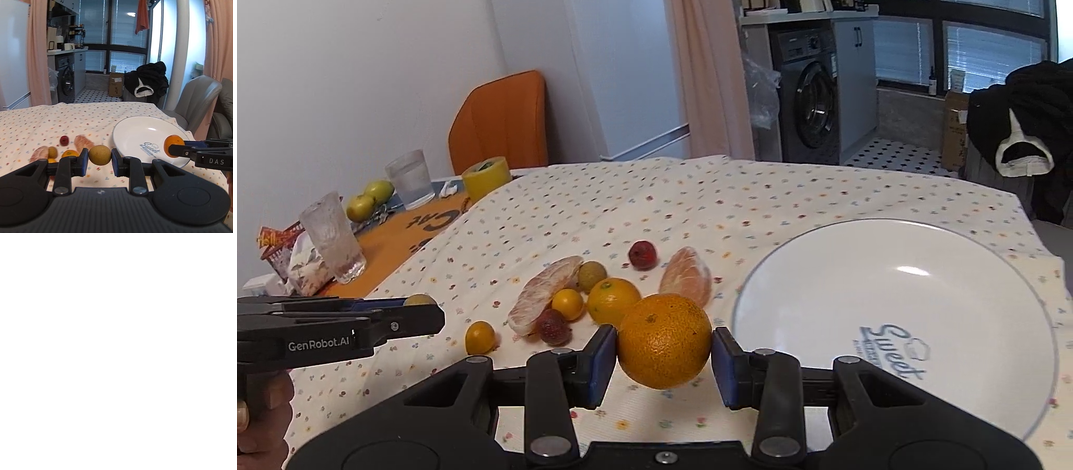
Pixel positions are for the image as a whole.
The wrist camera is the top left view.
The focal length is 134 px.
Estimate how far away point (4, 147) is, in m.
0.283
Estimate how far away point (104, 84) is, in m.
2.720
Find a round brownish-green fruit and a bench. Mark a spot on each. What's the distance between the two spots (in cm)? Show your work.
Round brownish-green fruit: pixel (100, 155), depth ≈ 14.4 cm
Bench: pixel (12, 129), depth ≈ 35.5 cm
Difference in the image plane ≈ 28.0 cm
Depth difference = 35.5 - 14.4 = 21.1 cm
Total distance = sqrt(difference in the image plane^2 + depth difference^2) = sqrt(28.0^2 + 21.1^2) = 35.1 cm
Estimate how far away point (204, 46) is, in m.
0.836
